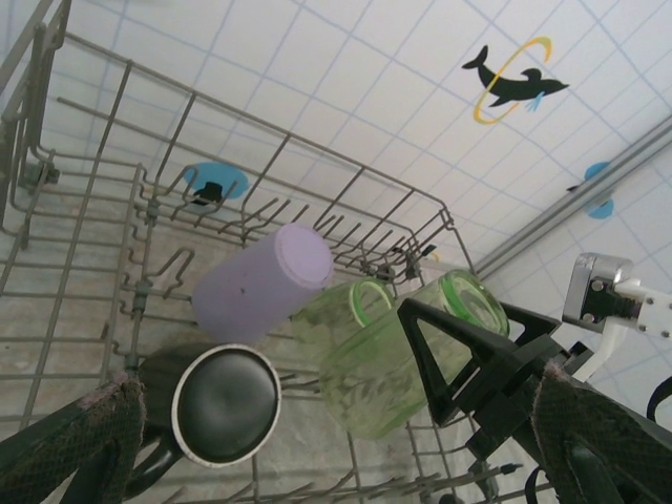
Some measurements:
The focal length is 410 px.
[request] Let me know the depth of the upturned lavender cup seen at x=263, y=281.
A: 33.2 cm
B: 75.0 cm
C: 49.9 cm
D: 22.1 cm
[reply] A
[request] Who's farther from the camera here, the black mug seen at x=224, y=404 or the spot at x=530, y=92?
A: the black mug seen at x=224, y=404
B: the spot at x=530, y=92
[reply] B
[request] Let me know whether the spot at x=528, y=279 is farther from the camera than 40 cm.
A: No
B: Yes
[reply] B
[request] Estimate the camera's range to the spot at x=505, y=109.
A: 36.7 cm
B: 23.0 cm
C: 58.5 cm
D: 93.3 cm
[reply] C
